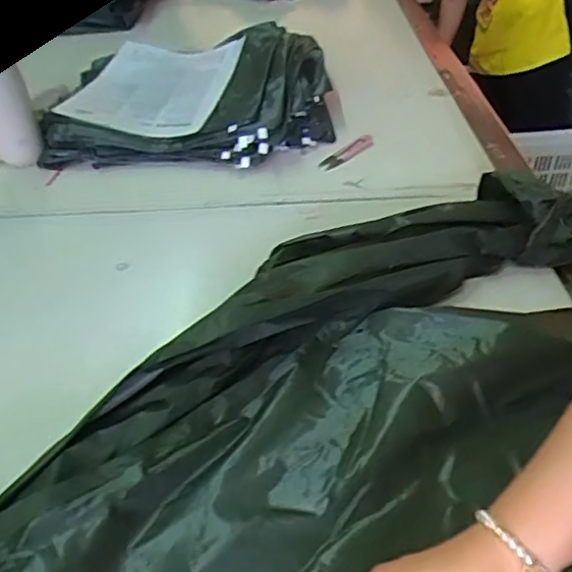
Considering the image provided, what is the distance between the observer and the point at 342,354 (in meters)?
0.500

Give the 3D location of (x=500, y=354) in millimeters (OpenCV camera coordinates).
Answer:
(168, 54, 445)

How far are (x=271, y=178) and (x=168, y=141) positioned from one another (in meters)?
0.170

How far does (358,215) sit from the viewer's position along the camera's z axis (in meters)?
0.679

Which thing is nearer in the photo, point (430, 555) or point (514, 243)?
point (430, 555)

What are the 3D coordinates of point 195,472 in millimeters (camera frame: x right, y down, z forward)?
(-67, 138, 420)

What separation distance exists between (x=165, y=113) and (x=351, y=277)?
1.635 ft

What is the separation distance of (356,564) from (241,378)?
17.3cm

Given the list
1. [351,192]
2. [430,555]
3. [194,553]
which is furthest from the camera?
[351,192]

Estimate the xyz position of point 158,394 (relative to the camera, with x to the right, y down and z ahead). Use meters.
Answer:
(-0.102, 0.086, 0.452)

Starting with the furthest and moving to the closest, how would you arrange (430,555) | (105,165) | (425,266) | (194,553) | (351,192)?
(105,165) > (351,192) > (425,266) > (194,553) > (430,555)

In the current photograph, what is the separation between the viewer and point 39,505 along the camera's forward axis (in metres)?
0.375

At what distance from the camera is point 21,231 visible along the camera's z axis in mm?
699

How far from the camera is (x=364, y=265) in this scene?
527 mm

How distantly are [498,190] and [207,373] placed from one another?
0.400 metres

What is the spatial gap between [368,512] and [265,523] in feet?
0.241

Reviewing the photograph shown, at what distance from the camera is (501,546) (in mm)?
286

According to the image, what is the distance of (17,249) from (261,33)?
0.497 meters

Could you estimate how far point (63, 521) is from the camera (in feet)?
1.217

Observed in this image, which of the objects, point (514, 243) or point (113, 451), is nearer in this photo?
point (113, 451)

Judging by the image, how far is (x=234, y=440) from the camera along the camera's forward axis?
44.4cm

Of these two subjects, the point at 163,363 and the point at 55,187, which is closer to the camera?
the point at 163,363

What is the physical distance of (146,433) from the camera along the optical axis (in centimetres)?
43.1
